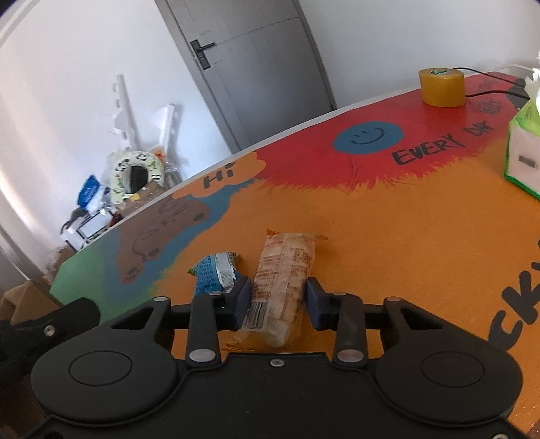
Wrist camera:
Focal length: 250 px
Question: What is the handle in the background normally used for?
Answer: It is normally used for opening and closing a door.

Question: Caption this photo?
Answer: A black gripper reaches toward a tan, wrinkled packet and a small blue item on a colorful painted surface.

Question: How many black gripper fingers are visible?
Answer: Two black gripper fingers are visible.

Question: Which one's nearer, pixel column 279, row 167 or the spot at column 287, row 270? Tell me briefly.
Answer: The spot at column 287, row 270 is closest.

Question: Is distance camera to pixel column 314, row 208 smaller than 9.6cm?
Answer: No

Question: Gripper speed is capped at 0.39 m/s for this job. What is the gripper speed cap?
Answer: The gripper speed cap is 0.39 m/s.

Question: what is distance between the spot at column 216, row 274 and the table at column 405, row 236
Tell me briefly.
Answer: 14.4cm

